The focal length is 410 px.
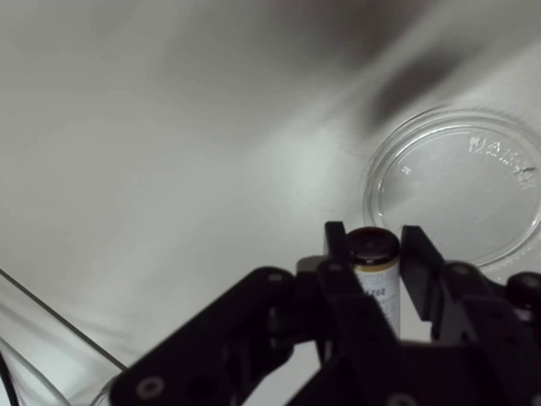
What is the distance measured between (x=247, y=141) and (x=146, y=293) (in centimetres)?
17.5

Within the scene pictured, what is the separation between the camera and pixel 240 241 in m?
0.317

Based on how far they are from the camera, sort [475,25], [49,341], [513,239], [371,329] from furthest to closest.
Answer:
1. [49,341]
2. [513,239]
3. [475,25]
4. [371,329]

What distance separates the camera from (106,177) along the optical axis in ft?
1.040

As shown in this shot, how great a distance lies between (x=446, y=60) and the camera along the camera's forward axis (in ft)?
0.741

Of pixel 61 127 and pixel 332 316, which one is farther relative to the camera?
pixel 61 127

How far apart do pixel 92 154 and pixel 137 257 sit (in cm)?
9.1

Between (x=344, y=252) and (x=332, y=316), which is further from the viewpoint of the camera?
(x=344, y=252)

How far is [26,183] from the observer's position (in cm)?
33.6

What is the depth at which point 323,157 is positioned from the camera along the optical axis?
270mm

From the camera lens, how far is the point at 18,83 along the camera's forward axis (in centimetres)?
29.6

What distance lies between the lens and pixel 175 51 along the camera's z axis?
260mm

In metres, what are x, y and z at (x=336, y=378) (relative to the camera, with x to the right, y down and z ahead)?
(0.014, 0.036, 0.085)

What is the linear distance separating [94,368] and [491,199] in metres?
0.403

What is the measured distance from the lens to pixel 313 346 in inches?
14.22

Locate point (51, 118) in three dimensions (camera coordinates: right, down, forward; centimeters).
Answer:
(-15.3, -5.9, 30.3)

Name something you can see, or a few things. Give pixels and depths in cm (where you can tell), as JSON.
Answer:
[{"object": "table", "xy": [163, 170], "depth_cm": 30.3}, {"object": "white-labelled bottle", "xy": [380, 286], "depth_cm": 15.9}, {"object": "clear lid", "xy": [462, 191]}]

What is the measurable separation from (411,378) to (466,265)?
0.065 m
